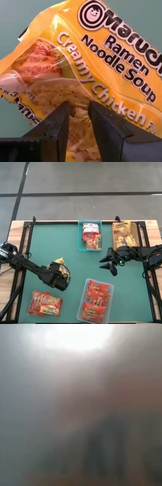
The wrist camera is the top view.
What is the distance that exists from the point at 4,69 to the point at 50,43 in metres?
0.034

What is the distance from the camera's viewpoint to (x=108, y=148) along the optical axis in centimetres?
7.5

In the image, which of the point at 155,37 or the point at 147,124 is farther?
the point at 155,37

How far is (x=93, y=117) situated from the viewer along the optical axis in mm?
97

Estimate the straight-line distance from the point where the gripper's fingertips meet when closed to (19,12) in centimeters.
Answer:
12.3

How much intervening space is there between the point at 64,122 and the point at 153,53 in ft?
0.240

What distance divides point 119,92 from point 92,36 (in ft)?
0.132

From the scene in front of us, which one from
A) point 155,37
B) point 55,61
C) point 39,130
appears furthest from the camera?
point 155,37

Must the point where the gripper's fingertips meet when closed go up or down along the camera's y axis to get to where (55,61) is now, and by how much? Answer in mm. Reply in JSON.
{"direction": "up", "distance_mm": 33}

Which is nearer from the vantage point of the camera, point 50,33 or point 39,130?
point 39,130

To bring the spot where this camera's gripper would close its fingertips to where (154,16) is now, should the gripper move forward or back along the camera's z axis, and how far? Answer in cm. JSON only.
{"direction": "forward", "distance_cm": 3.6}

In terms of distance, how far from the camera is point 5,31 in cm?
15.0

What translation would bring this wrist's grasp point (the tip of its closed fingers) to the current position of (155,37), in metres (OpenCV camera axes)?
(0.069, -0.061, 0.033)

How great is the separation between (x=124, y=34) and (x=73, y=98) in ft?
0.175

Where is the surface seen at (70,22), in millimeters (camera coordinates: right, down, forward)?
(-7, -38, 94)

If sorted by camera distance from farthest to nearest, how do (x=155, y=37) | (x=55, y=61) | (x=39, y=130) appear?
(x=155, y=37) > (x=55, y=61) > (x=39, y=130)

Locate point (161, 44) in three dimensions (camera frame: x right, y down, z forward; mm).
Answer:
(74, -33, 142)

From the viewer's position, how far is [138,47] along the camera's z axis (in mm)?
100

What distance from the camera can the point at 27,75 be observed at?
0.295 feet

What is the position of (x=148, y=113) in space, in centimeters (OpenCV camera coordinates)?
(4.4, 2.1, 9.9)

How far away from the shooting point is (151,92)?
0.100m

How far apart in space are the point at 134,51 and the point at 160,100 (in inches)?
1.45

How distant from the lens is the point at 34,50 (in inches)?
3.62

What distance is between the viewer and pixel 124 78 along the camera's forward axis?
3.85 inches

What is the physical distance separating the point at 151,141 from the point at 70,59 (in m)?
0.063

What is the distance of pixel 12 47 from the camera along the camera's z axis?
14.6cm

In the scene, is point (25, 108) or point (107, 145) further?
point (25, 108)
